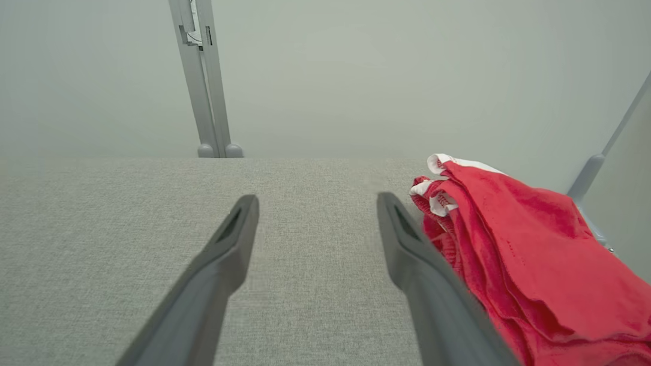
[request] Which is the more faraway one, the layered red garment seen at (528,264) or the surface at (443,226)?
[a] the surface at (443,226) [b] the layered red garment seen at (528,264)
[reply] [a]
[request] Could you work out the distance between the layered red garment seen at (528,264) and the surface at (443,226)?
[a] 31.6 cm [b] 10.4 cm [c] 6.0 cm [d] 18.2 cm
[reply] [c]
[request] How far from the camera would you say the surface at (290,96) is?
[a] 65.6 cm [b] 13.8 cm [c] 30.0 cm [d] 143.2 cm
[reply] [a]
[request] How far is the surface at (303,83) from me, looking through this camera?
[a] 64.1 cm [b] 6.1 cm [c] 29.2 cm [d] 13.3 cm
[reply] [a]
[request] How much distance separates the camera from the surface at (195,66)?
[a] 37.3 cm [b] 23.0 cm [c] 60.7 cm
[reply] [c]
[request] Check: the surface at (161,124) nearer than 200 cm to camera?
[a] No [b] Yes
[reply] [b]
